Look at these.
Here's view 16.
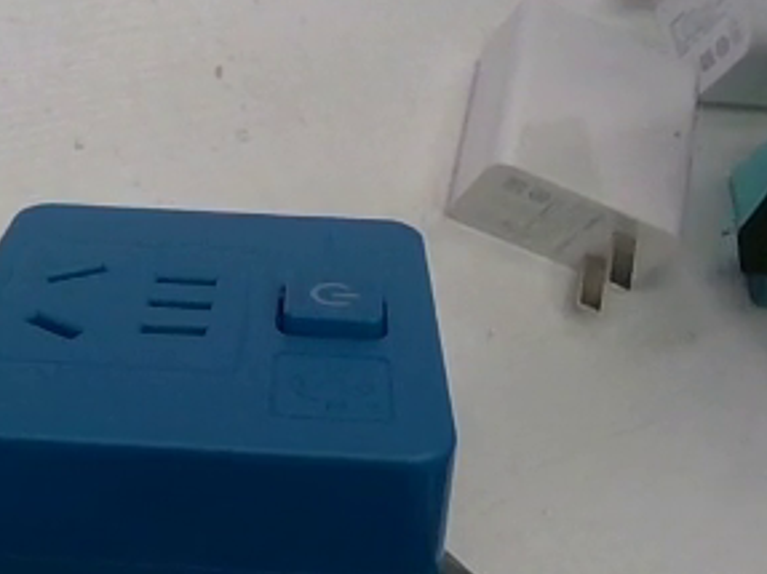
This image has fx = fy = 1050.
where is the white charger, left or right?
right
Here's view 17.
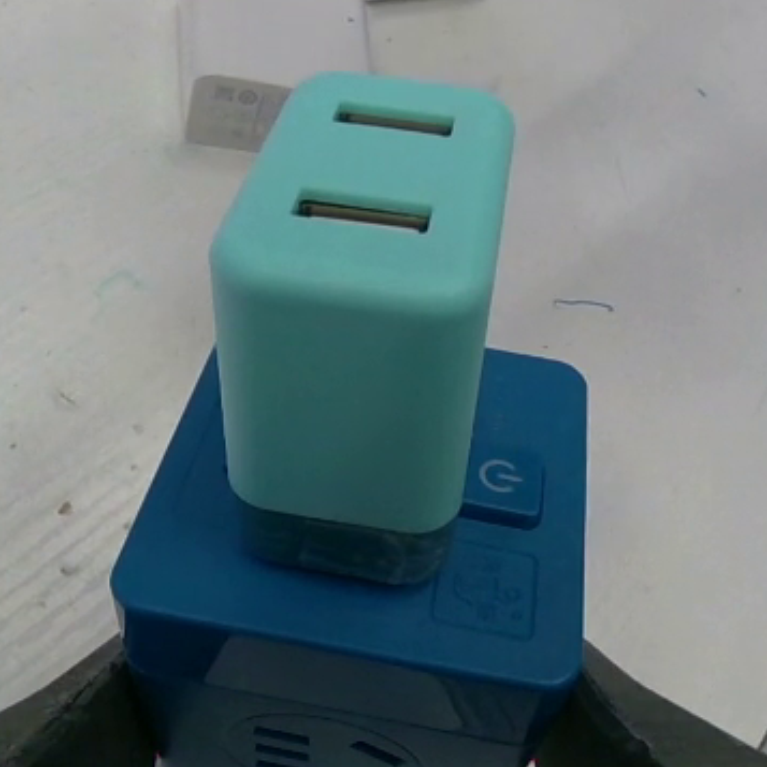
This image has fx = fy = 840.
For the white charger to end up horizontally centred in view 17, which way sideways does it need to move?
right
